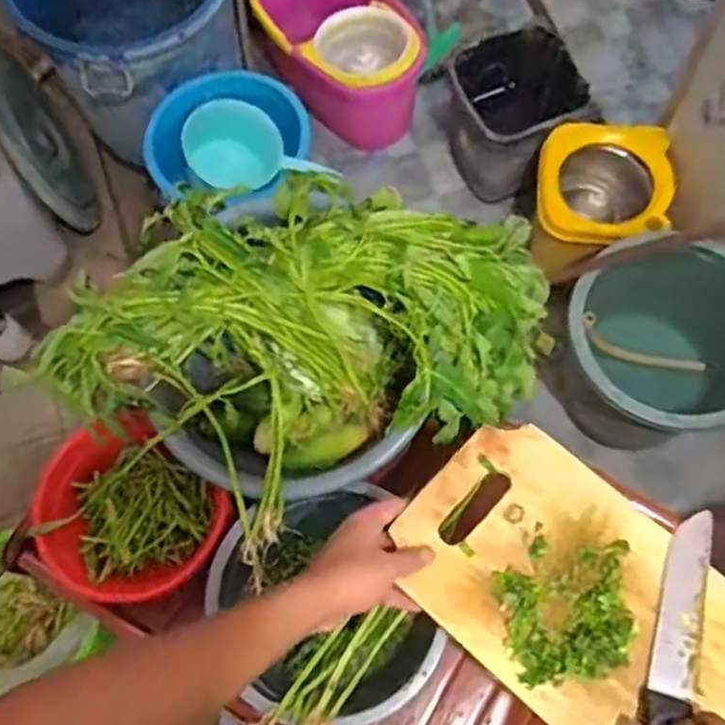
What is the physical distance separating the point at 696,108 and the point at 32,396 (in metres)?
1.314

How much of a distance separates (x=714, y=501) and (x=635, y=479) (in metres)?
0.151

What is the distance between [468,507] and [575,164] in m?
1.014

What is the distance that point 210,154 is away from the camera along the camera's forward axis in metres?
1.406

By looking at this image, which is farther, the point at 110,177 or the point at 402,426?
the point at 110,177

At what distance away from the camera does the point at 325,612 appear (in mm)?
507

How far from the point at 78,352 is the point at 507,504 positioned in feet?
1.386

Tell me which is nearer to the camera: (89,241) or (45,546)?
(45,546)

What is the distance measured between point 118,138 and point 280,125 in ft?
1.264

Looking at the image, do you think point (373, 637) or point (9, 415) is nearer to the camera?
point (373, 637)

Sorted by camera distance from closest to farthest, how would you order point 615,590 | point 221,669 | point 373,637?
point 221,669 < point 615,590 < point 373,637

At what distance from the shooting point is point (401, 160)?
62.80 inches

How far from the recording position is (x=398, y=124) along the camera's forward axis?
171.4 cm

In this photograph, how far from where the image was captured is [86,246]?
162.1cm

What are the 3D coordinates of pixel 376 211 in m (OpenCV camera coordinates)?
(0.014, -0.144, 0.719)

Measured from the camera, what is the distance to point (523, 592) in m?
0.573

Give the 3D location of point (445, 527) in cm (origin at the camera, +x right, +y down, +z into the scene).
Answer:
(7.1, 14.0, 61.0)

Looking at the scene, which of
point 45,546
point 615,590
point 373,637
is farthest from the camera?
point 45,546

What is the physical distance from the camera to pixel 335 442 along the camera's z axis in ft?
2.693

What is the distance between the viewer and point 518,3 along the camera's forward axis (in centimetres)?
183.9

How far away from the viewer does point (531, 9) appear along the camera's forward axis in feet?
5.984

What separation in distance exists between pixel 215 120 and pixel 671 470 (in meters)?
1.095

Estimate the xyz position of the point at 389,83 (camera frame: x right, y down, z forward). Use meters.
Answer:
(0.058, -0.596, 1.625)
